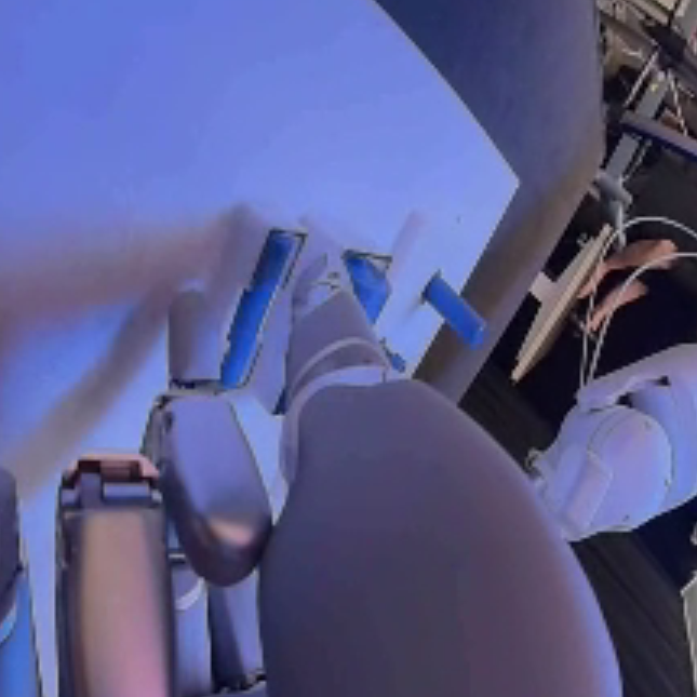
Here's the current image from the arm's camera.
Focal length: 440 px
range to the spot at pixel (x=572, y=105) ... 37.5 centimetres.
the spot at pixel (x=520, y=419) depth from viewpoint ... 226.5 centimetres.
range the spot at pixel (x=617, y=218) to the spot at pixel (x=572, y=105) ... 109.0 centimetres.
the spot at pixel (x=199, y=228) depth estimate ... 12.7 centimetres.
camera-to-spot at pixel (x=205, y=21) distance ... 9.6 centimetres.
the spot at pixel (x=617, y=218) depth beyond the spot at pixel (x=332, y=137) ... 109.4 centimetres.
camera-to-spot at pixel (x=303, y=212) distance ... 16.1 centimetres.
